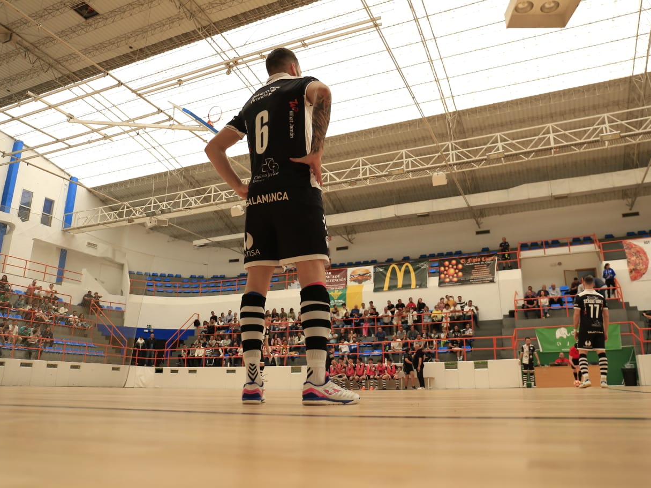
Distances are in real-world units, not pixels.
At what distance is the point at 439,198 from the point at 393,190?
6.36 feet

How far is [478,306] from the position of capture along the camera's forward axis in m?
16.3

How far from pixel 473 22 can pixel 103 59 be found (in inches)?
401

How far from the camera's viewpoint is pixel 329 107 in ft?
8.76

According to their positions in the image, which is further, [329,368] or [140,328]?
[140,328]

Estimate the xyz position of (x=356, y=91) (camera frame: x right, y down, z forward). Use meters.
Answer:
(0.99, -4.76, 15.16)

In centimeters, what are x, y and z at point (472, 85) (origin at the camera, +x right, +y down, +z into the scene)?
(446, -480, 1460)

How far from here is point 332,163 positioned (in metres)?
15.6

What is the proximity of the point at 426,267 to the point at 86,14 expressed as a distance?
12.8 meters

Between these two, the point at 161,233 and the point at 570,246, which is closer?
the point at 570,246

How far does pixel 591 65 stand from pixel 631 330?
24.7ft

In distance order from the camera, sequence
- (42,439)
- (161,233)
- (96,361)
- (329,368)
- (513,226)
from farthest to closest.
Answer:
(161,233) → (513,226) → (96,361) → (329,368) → (42,439)

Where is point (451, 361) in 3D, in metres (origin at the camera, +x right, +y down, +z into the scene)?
(3.36, 3.13, 12.84)

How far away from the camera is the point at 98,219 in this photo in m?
21.2

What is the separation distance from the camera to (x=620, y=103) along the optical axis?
14904mm

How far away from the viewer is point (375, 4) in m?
12.5

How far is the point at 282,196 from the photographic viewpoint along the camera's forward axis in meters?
2.40

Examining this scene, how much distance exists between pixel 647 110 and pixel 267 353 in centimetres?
1388

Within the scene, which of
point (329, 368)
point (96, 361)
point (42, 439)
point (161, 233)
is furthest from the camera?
point (161, 233)

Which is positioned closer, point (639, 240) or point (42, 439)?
point (42, 439)

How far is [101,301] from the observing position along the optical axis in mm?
19453

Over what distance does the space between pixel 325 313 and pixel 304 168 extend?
0.74 metres

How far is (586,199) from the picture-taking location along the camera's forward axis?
1865cm
